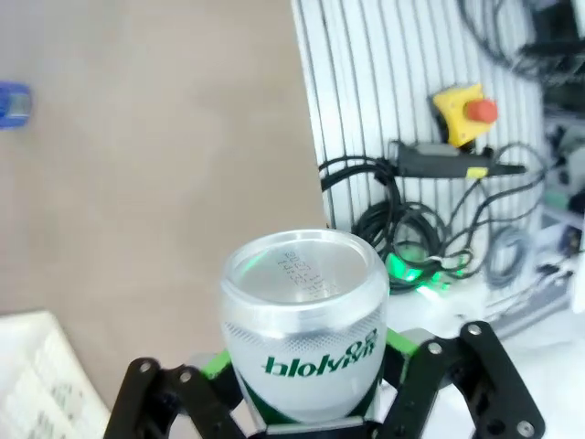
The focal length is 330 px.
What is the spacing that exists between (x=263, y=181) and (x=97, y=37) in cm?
22.7

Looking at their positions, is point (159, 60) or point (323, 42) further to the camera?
point (323, 42)

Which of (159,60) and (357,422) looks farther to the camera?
(159,60)

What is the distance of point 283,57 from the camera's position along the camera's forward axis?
0.938 feet

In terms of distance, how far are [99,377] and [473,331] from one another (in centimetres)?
43.7

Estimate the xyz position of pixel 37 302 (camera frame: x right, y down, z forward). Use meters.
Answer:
(-0.309, 0.093, 0.309)

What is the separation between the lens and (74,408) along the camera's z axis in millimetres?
296

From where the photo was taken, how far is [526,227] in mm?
544

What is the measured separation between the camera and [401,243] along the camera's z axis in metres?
0.48

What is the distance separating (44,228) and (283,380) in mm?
337

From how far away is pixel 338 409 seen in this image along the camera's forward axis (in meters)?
0.09

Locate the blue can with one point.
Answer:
(12, 102)

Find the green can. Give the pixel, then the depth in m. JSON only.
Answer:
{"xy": [307, 330], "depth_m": 0.084}

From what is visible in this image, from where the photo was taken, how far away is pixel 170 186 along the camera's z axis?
0.30 metres

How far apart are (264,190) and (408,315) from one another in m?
0.30

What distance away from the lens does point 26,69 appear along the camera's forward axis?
0.774ft

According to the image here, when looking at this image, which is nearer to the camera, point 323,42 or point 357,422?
point 357,422

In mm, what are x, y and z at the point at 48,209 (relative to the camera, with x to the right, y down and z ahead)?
(-260, -16, 285)

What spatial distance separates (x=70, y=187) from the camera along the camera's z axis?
28.4cm
